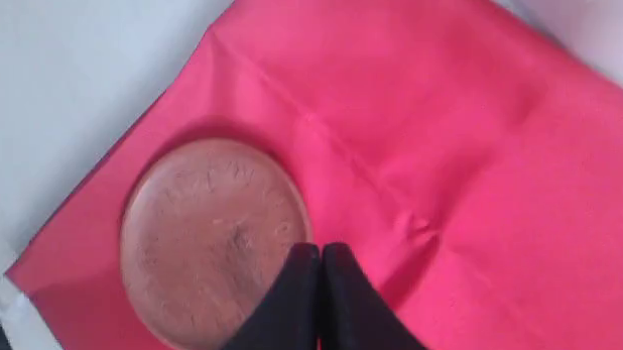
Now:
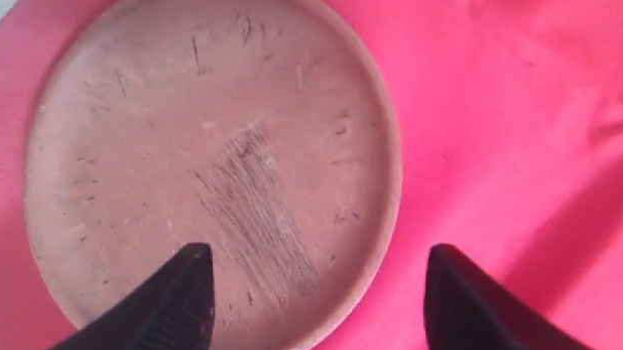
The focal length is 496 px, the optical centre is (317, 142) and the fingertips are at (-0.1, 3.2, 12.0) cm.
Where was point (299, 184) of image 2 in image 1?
[263, 256]
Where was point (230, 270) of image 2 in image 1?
[229, 302]
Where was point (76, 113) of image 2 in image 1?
[146, 213]
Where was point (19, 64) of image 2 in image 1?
[114, 184]
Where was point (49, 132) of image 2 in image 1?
[132, 224]
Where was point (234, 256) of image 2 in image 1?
[231, 295]
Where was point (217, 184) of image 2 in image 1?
[221, 254]
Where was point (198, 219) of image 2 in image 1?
[211, 274]
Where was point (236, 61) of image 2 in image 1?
[230, 186]
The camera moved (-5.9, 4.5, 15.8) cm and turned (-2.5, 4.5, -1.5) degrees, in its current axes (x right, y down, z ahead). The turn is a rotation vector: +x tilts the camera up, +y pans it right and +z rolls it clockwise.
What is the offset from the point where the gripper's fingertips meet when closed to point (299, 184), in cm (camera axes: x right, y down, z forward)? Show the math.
Match in image 1: (263, 256)
Lens distortion: small
With the camera's turn undone = (263, 256) rotated by (2.5, -4.5, 1.5) degrees = (221, 233)
Parallax in x = 221 - 299 = -78 px
Pixels from centre = 221 - 317 = -96 px
Depth = (focal length · move right - pixels from centre · move ahead) / parallax = (496 · (-5.9) - (-96) · 15.8) / (-78) = (-2926.4 - (-1516.8)) / (-78) = -1409.6 / (-78) = 18.1 cm
Right of the camera = (x - centre x) · depth / focal length = (299 - 317) · 18.1 / 496 = -0.7 cm
Down from the camera = (y - centre y) · depth / focal length = (184 - 142) · 18.1 / 496 = 1.5 cm
Offset = (right, down, depth) - fingertips = (-0.7, 1.5, 18.1) - (-0.1, 3.2, 12.0) = (-0.6, -1.7, 6.1) cm
Is that point where the fingertips would close? no
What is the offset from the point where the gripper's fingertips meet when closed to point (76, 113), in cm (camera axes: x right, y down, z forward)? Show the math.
Match in image 1: (146, 213)
Lens distortion: small
With the camera's turn undone = (146, 213) rotated by (2.5, -4.5, 1.5) degrees = (101, 188)
Parallax in y = 188 - 113 = 75 px
Pixels from centre = 188 - 142 = 46 px
Depth = (focal length · move down - pixels from centre · move ahead) / parallax = (496 · 4.5 - 46 · 15.8) / 75 = (2232 - 726.8) / 75 = 1505.2 / 75 = 20.1 cm
Right of the camera = (x - centre x) · depth / focal length = (76 - 317) · 20.1 / 496 = -9.8 cm
Down from the camera = (y - centre y) · depth / focal length = (113 - 142) · 20.1 / 496 = -1.2 cm
Offset = (right, down, depth) - fingertips = (-9.8, -1.2, 20.1) - (-0.1, 3.2, 12.0) = (-9.7, -4.4, 8.1) cm
Is that point where the fingertips would close? no
